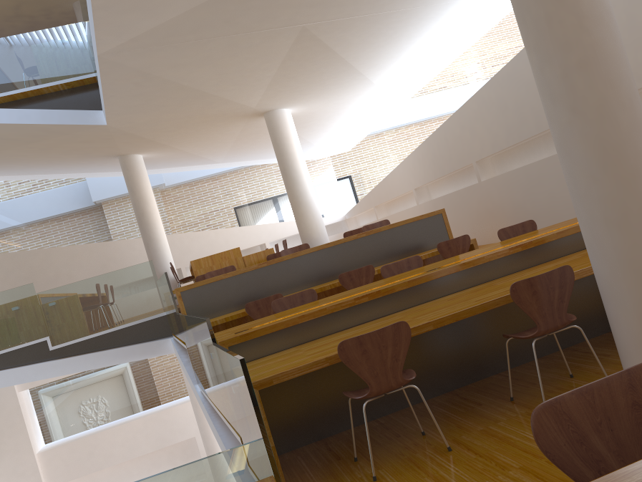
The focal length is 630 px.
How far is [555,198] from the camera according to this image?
6.53m

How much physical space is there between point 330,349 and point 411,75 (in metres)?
6.58

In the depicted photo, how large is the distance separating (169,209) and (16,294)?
5379 millimetres

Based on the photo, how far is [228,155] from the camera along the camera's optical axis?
43.2ft

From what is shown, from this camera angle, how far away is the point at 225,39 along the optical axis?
6.36m

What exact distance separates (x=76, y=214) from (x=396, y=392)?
11005mm

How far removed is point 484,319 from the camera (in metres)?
4.29

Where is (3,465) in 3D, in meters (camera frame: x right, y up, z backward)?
(-6.21, -4.39, -12.47)

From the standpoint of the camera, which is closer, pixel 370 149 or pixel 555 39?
pixel 555 39

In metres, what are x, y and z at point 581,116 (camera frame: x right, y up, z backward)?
(1.22, 0.58, -2.96)

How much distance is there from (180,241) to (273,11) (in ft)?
27.4

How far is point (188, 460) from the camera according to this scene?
1371 centimetres

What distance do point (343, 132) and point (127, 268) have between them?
5368 mm

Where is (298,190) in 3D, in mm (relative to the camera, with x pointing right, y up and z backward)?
(-346, 792, -9892)

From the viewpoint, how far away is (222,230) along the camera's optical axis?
543 inches

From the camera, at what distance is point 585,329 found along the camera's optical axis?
444 centimetres

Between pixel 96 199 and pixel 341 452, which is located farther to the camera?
pixel 96 199

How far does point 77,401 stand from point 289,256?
8.40 metres

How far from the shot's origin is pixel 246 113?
985 cm

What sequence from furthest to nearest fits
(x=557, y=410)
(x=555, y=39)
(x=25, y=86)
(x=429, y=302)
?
(x=25, y=86) > (x=429, y=302) > (x=555, y=39) > (x=557, y=410)

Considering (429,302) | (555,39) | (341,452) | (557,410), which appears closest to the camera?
(557,410)

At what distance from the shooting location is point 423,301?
4.27 meters

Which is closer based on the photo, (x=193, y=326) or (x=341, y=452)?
(x=341, y=452)
